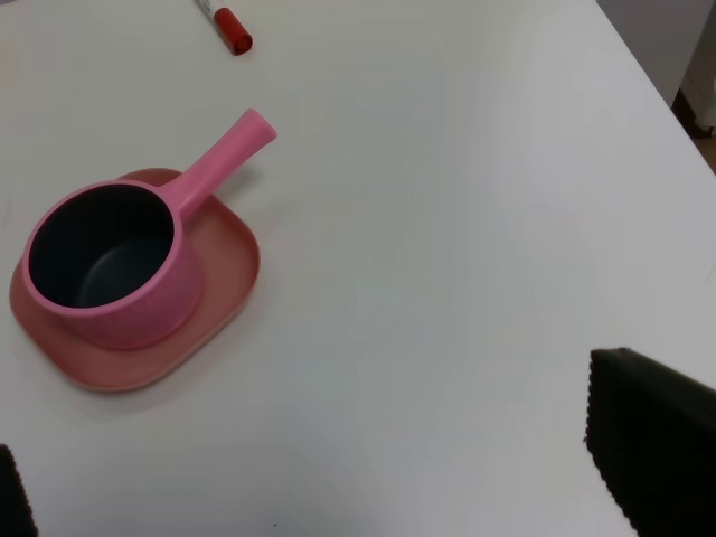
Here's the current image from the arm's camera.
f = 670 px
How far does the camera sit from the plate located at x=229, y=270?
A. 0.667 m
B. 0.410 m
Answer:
B
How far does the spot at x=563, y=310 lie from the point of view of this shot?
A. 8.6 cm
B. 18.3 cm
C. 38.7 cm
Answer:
C
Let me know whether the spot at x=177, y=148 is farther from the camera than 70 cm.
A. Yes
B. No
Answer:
B
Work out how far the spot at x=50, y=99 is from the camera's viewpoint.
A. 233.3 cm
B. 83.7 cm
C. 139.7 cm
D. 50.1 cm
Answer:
D
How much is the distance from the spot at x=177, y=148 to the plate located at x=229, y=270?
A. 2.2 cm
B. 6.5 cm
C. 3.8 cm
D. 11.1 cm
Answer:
D
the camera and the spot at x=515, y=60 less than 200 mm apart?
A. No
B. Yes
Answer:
A
